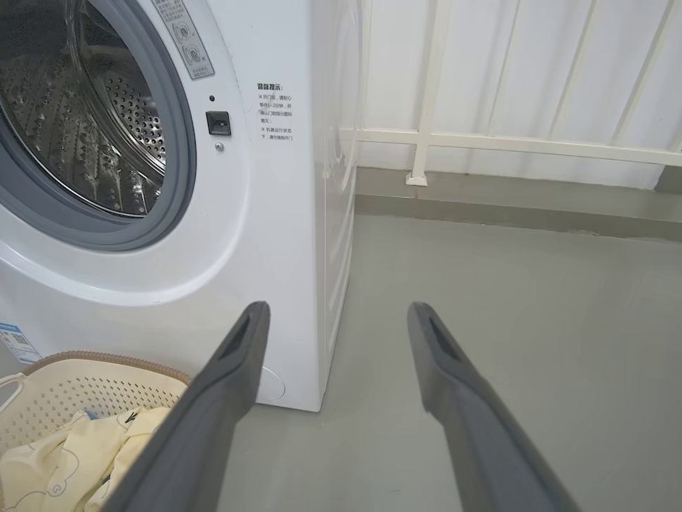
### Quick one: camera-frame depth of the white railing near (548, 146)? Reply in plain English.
It's about 105.4 cm away.

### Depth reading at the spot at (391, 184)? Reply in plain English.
Depth: 117.6 cm.

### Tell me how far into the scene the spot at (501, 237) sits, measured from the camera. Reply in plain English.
I'd say 104.8 cm.

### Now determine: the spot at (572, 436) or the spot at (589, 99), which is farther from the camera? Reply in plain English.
It's the spot at (589, 99).

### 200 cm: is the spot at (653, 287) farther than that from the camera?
No

